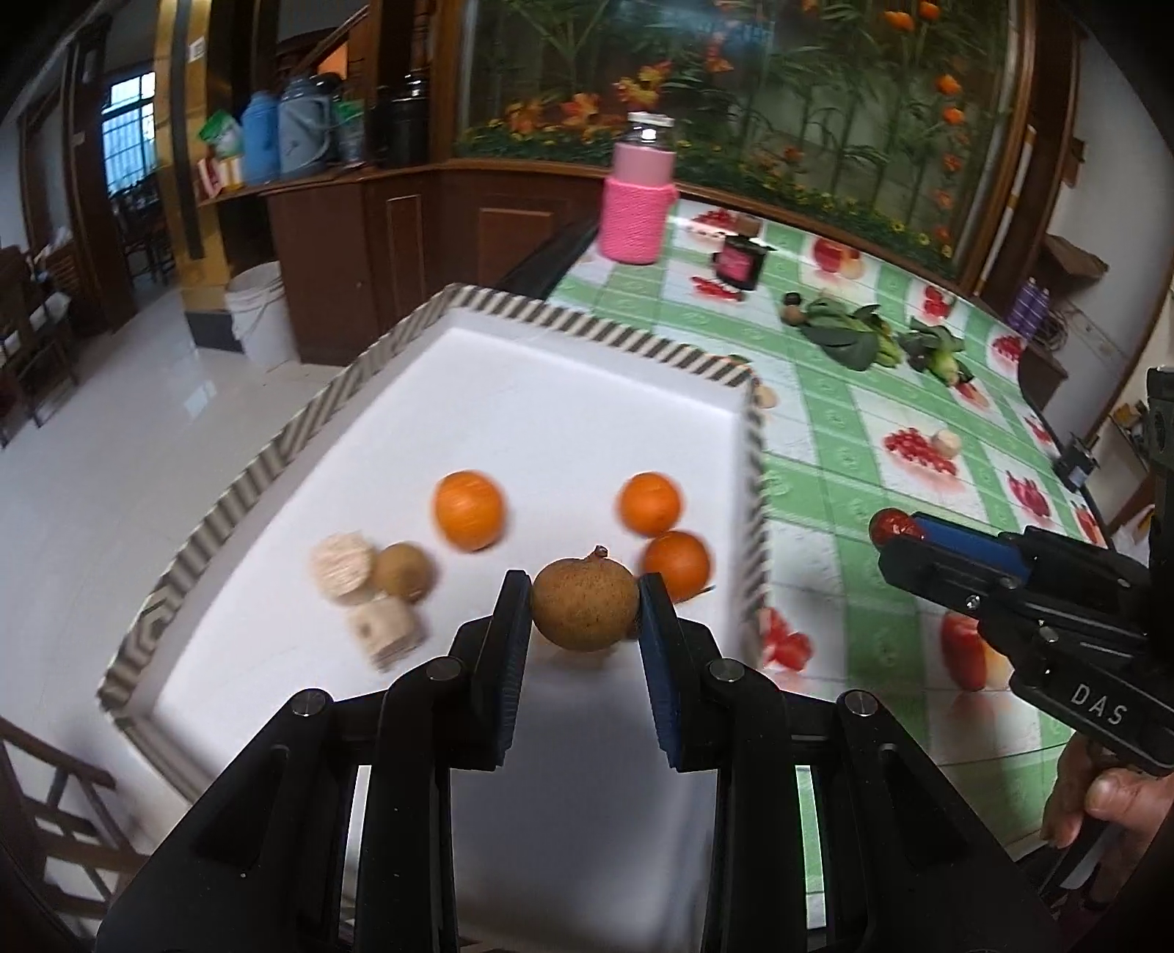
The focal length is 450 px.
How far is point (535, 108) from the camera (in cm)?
100.5
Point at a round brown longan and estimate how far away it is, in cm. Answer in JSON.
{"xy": [585, 603], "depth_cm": 10.6}
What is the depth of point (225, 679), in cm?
12.9
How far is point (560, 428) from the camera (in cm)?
26.3
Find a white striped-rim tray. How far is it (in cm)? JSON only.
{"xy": [602, 345], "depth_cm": 30.0}
